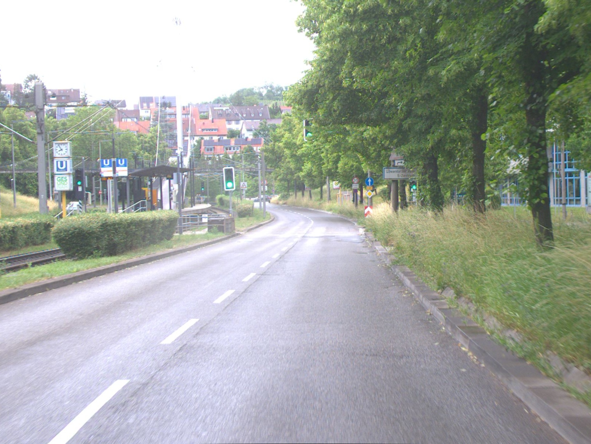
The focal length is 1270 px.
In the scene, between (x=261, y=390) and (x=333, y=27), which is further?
(x=333, y=27)

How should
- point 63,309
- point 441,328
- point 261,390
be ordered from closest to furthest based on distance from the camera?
1. point 261,390
2. point 441,328
3. point 63,309

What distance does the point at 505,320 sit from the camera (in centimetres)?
1501

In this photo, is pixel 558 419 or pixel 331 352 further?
pixel 331 352

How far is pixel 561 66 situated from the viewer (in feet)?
56.2

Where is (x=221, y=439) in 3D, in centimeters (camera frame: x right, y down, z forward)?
(-50, 146, 856)

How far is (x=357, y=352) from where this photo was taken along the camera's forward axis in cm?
1365

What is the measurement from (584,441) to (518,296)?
5692 millimetres

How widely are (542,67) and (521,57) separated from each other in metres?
0.97

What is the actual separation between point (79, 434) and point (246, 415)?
4.46ft

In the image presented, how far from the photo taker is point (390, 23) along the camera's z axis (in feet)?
77.1

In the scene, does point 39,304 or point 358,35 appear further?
point 358,35

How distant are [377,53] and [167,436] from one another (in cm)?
1769

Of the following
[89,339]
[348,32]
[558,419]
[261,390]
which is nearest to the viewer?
[558,419]

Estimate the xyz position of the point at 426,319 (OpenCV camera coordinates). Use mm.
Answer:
(1875, 1377, 18080)

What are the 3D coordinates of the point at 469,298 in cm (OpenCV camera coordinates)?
(251, 109, 1825)

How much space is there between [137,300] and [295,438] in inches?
513

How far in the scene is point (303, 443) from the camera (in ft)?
27.6

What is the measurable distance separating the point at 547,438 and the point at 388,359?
4.84m

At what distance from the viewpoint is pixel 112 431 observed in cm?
886

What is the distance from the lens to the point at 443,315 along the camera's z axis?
18048 mm

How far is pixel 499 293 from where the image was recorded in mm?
14752

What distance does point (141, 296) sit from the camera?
22158 millimetres
